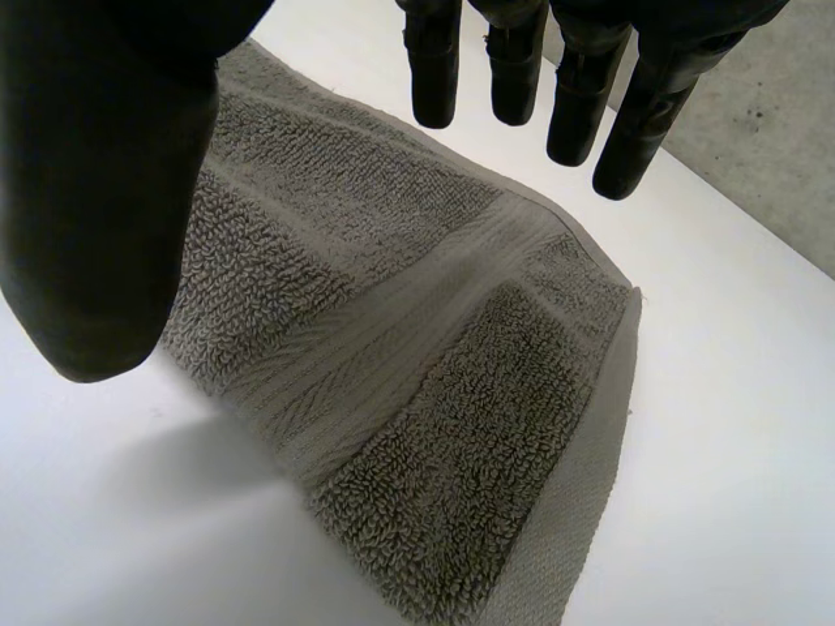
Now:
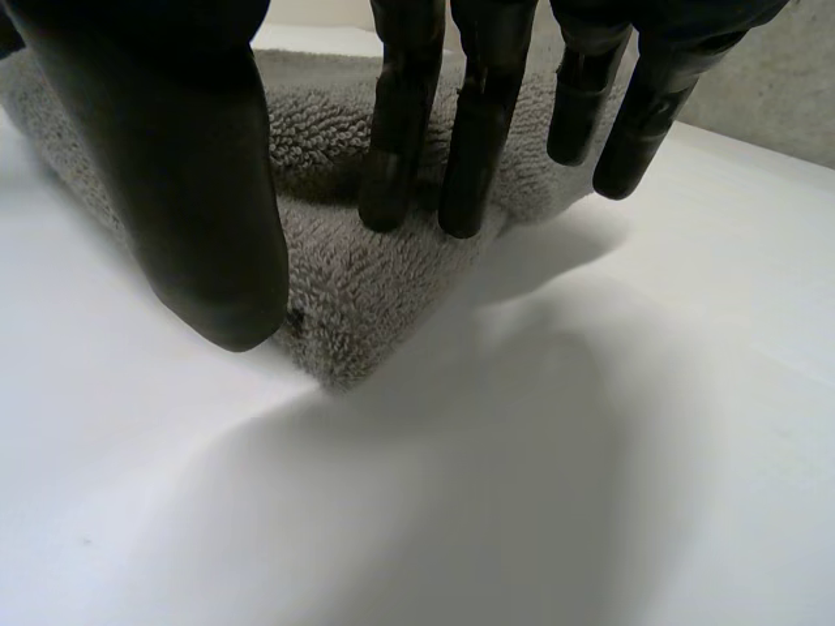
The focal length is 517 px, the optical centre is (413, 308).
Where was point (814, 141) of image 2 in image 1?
[698, 147]
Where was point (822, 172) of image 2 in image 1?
[689, 181]
